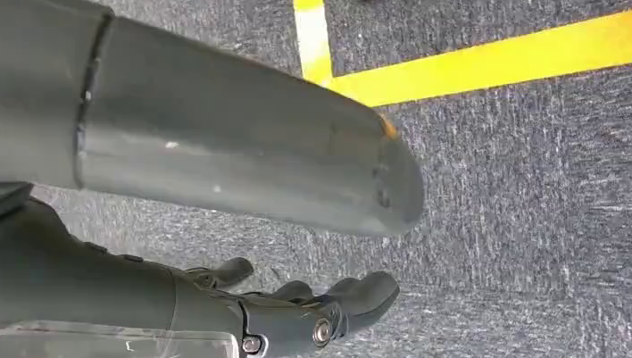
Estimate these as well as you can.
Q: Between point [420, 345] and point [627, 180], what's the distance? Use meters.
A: I'd say 0.381 meters.
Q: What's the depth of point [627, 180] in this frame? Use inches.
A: About 18.8 inches from the camera.
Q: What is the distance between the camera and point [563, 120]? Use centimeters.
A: Estimated at 49.8 centimeters.
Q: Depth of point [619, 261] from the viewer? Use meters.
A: Looks like 0.496 meters.
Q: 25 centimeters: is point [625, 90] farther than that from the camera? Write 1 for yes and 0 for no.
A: 1
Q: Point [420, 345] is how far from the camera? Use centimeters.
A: 64.9 centimeters, roughly.
